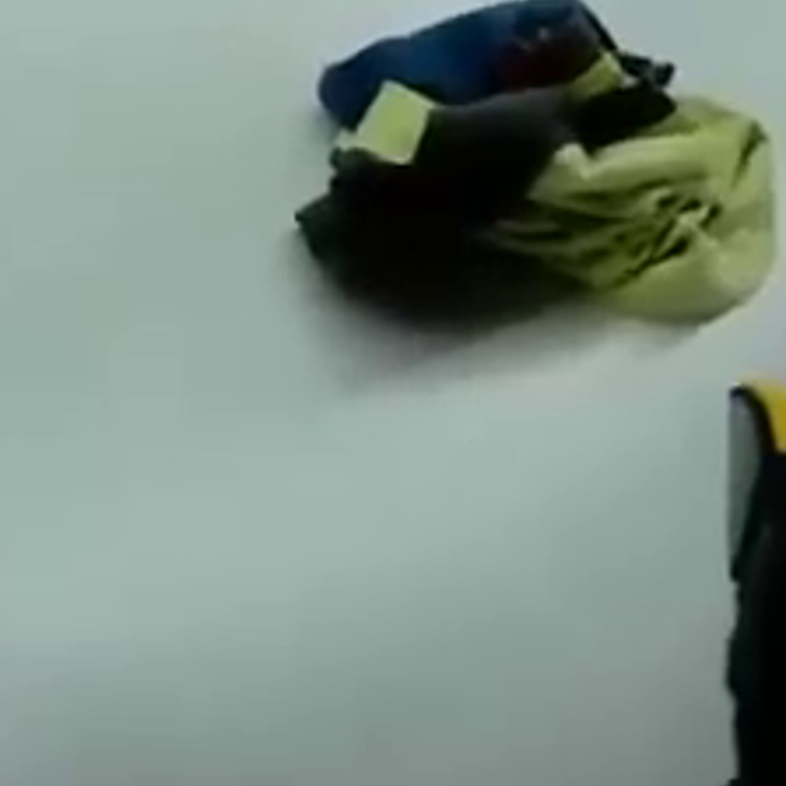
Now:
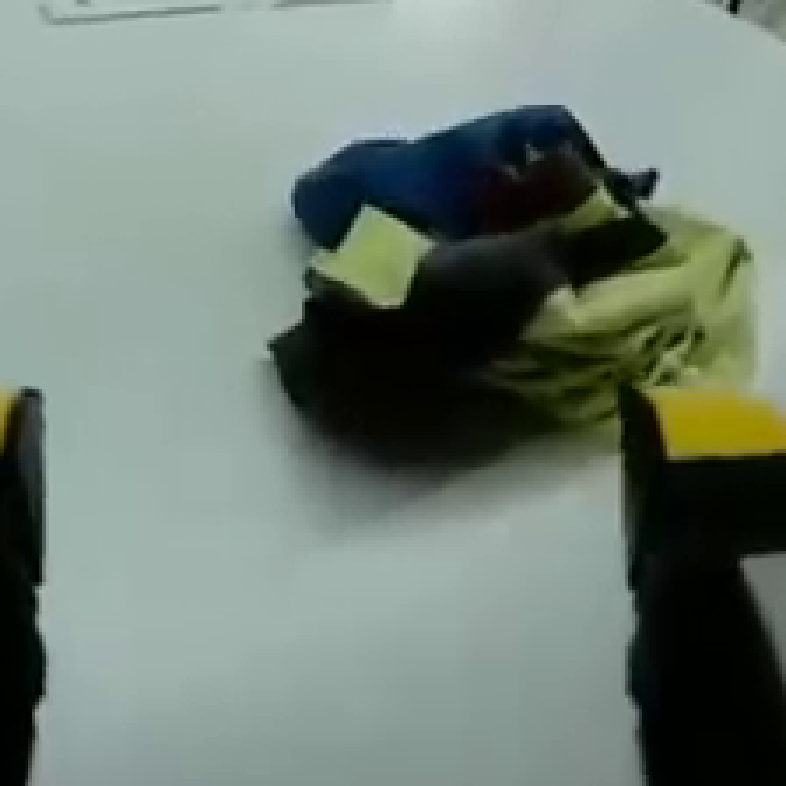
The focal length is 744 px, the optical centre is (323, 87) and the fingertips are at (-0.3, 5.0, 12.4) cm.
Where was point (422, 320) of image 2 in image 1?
[432, 176]
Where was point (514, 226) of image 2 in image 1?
[522, 88]
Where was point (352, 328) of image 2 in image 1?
[378, 196]
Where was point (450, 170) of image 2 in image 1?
[466, 48]
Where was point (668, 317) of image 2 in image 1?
[681, 183]
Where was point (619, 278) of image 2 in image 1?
[630, 143]
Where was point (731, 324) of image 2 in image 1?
[751, 207]
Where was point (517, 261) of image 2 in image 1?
[525, 121]
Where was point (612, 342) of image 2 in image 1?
[623, 201]
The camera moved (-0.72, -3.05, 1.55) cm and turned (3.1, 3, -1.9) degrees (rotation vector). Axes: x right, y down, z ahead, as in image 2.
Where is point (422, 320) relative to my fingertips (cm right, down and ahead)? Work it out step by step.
Same point in image 1: (432, 176)
Lens distortion: too large to triangulate
Estimated depth ≈ 21.8 cm
Right of the camera ≈ 3.0 cm
Down from the camera ≈ 7.1 cm
From the fingertips = (right, down, depth) − fingertips = (3.0, 7.1, 21.8) − (-0.3, 5.0, 12.4) = (3.3, 2.1, 9.4) cm
Between the fingers? no
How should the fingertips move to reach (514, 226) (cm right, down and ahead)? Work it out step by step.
Same point in image 1: (522, 88)
Lens distortion: small
Corrected for the turn = (522, 88) rotated by (-3.1, -3, 1.9) degrees = (480, 134)
Shift in y = 134 − 226 = -92 px
Pixels from centre = 134 − 87 = 47 px
Depth = (focal length × move down − pixels from centre × move ahead) ÷ shift = (744 × (-3.05) − 47 × 1.55) ÷ (-92) = (-2269.2 − 72.85) ÷ (-92) = -2342.05 ÷ (-92) = 25.5 cm
Right of the camera ≈ 6.8 cm
Down from the camera ≈ 4.9 cm
From the fingertips = (right, down, depth) − fingertips = (6.8, 4.9, 25.5) − (-0.3, 5.0, 12.4) = (7.1, -0.1, 13.1) cm
Between the fingers? no
